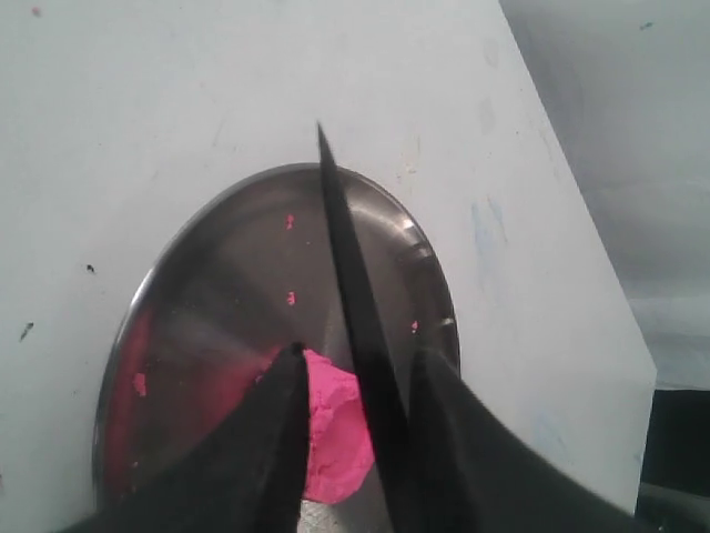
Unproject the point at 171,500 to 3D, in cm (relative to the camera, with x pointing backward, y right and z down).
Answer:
(-6.5, -2.1, 3.0)

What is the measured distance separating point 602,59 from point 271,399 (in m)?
0.64

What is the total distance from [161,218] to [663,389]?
97.9 centimetres

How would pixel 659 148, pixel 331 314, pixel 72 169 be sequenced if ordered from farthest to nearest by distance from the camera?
pixel 659 148, pixel 331 314, pixel 72 169

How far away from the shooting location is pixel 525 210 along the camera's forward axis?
0.56m

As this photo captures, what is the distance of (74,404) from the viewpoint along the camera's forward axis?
8.52 inches

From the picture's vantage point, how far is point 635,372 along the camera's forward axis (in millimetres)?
807

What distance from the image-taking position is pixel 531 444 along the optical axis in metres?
0.53

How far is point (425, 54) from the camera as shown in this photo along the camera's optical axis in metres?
0.44

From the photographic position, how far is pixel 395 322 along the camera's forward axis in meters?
0.38

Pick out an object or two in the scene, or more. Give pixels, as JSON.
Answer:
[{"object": "black knife", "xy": [353, 289]}]

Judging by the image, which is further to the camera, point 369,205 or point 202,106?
point 369,205

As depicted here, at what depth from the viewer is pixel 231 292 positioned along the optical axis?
27.5 cm

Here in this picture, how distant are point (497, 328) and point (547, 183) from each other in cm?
20.2

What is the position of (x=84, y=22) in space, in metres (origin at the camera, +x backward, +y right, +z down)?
(-0.232, -0.113, -0.092)

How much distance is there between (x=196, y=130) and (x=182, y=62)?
0.107 ft

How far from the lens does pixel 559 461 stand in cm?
57.7

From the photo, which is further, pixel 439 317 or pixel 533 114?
pixel 533 114
